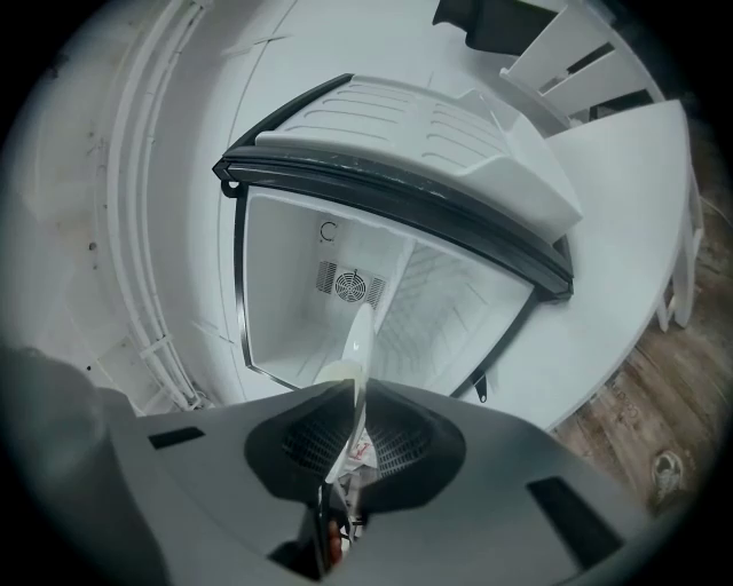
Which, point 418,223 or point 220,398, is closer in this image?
point 418,223

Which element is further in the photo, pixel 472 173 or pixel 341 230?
pixel 341 230

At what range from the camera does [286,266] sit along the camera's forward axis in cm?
35.6

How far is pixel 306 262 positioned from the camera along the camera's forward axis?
1.411 ft

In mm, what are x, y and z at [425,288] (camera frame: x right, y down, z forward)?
(155, -14, 422)

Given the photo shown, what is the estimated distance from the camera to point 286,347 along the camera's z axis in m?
0.422

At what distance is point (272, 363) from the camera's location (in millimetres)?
370

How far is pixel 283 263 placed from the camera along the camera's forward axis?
0.339 meters

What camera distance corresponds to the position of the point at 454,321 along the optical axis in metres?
0.355

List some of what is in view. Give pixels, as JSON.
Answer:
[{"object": "plate", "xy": [356, 340]}]

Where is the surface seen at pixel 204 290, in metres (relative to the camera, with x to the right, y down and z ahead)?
(-1.358, -0.037, 1.166)

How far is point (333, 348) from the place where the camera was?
0.473 metres

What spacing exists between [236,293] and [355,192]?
266 mm

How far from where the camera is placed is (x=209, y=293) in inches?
46.18

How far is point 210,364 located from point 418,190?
104.43 inches

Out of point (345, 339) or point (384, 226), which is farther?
point (345, 339)

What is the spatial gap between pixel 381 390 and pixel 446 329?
341 mm

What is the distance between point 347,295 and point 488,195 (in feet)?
1.248
